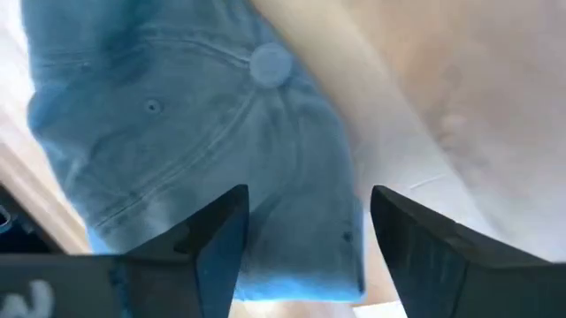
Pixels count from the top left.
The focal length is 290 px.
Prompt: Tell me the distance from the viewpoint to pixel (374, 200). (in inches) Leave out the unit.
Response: 4.1

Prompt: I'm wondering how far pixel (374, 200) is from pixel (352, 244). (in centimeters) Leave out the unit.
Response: 2.0

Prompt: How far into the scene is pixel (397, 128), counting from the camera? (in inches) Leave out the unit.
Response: 4.5

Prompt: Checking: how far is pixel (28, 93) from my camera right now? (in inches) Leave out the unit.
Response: 8.7

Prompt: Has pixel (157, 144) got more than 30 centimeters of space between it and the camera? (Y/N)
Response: N.

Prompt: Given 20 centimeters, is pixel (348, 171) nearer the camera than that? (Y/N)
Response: Y.

